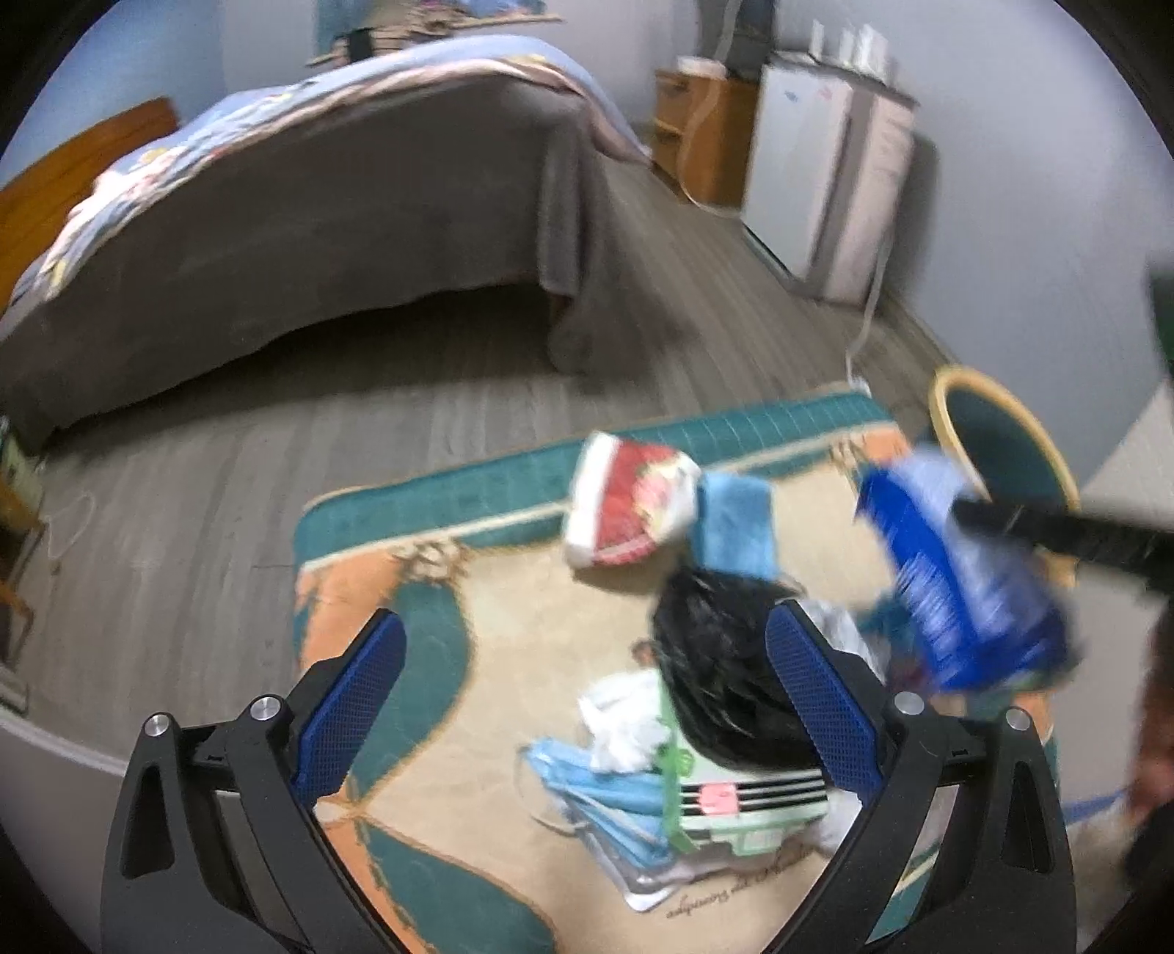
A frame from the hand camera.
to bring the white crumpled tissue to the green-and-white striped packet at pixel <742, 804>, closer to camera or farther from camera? Closer
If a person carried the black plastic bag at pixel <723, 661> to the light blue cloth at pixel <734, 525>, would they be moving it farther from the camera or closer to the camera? Farther
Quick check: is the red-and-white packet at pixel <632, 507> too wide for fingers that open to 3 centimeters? Yes
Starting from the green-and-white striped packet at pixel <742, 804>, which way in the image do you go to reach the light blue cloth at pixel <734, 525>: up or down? Up
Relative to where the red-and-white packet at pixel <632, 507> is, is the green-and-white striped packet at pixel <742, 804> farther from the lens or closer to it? Closer
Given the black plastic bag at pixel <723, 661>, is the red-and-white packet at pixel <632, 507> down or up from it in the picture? Up
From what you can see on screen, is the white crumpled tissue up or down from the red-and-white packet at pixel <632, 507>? Down
